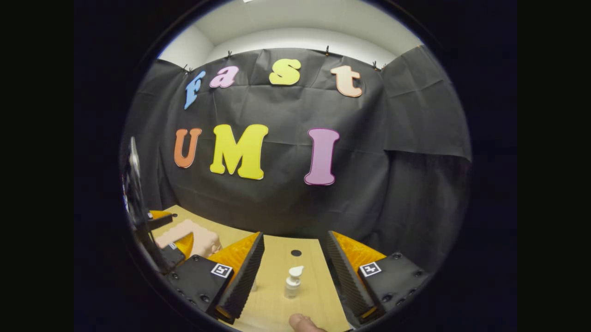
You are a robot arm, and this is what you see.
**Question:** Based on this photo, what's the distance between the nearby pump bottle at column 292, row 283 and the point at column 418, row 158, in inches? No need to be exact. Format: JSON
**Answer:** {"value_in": 33}

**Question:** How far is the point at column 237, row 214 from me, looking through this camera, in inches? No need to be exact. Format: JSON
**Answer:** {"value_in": 32}

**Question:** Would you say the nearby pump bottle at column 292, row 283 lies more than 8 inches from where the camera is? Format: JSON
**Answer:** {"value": true}

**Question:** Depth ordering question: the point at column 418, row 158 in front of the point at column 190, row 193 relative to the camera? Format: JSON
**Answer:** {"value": true}

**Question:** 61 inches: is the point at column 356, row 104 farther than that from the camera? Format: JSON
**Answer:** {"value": false}

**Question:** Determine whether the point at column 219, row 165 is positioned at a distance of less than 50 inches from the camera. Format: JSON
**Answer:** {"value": true}

